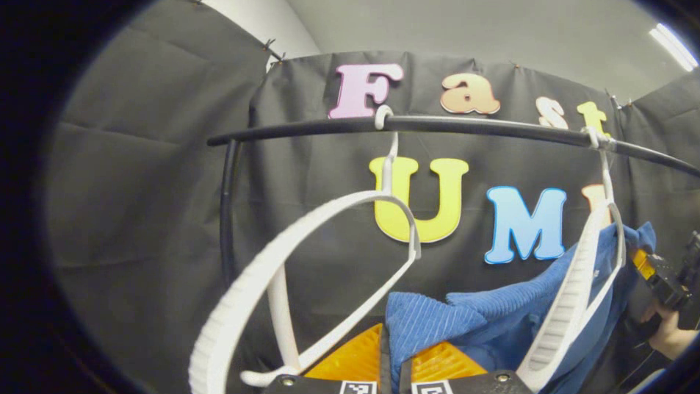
need distance pixel (349, 153) to the black rail located at (452, 124)
=> 63.8 cm.
Check whether the distance from the camera to the black rail located at (452, 124) is below 40 cm. Answer yes or no.
=> Yes.
I'd like the distance from the camera to pixel (349, 112).
=> 85.6 cm.
Can you measure pixel (371, 273) to pixel (349, 112)?
=> 66.0 cm.
i need the depth for pixel (349, 153)
=> 82.1 cm.
Distance between pixel (480, 284) and pixel (455, 272) please
=> 10.5 cm.
